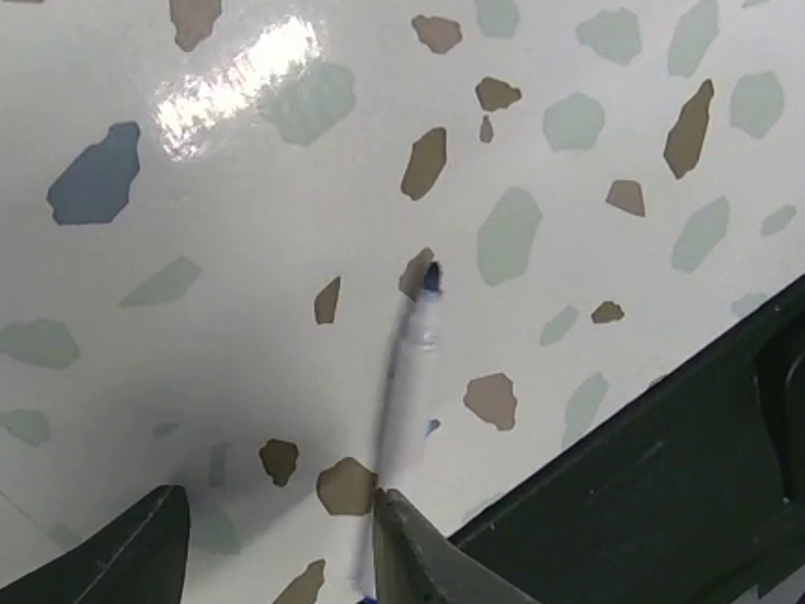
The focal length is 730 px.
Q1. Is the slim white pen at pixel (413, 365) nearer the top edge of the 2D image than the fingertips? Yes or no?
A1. Yes

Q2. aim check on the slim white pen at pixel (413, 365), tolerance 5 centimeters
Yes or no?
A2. Yes

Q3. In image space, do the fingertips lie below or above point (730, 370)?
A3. Below

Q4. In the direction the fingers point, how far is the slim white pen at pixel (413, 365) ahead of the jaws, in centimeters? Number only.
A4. 2.9

